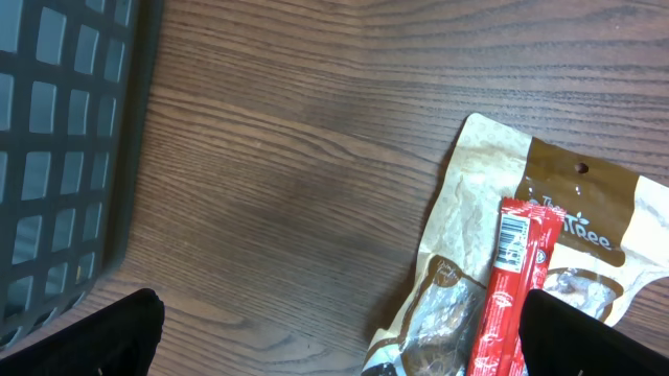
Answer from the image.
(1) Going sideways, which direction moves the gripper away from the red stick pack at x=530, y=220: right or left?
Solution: left
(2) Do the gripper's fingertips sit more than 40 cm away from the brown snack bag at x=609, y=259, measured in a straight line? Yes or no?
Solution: No
